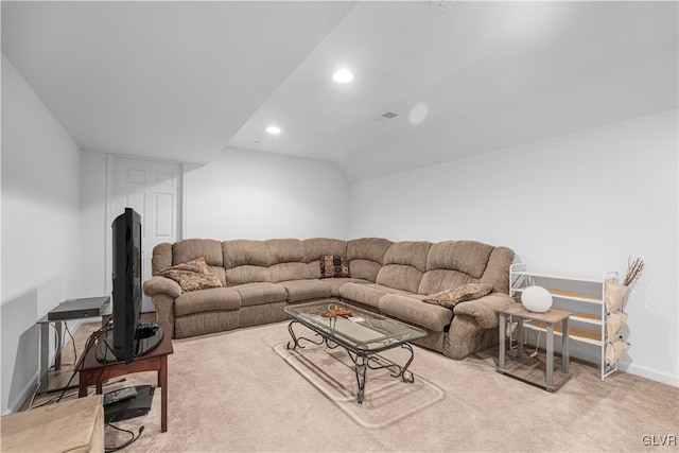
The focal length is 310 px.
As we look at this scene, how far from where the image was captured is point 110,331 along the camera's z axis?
2.08 meters

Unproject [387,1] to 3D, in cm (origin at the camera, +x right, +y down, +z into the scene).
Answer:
(27, -124, 169)

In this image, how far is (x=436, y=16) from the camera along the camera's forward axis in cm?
181

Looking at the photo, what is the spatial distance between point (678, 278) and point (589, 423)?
4.73 feet

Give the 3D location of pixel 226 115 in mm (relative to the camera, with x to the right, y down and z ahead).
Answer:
(-999, -985, 2705)

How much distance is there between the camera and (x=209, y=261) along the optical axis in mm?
4160

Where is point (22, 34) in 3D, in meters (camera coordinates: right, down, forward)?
(-1.64, -0.99, 1.58)

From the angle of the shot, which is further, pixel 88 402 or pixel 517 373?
pixel 517 373

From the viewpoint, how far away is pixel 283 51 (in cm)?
175

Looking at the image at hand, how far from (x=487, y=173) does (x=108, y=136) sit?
14.3ft

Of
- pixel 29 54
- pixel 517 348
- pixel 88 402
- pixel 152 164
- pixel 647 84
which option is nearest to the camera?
pixel 88 402

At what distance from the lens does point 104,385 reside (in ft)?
7.51

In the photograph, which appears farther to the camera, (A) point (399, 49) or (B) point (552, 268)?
(B) point (552, 268)

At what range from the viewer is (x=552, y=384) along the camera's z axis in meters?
2.26

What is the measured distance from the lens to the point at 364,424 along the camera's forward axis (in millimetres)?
1838

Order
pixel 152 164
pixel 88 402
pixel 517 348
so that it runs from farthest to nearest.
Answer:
pixel 152 164 → pixel 517 348 → pixel 88 402

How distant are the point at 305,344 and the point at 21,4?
3.00 m

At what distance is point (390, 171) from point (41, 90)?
4.13m

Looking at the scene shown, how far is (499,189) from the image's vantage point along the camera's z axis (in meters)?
3.61

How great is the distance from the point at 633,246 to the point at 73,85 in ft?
14.9

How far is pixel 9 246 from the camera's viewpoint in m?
1.91

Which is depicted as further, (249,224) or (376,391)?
(249,224)

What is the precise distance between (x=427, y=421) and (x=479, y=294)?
1467 millimetres
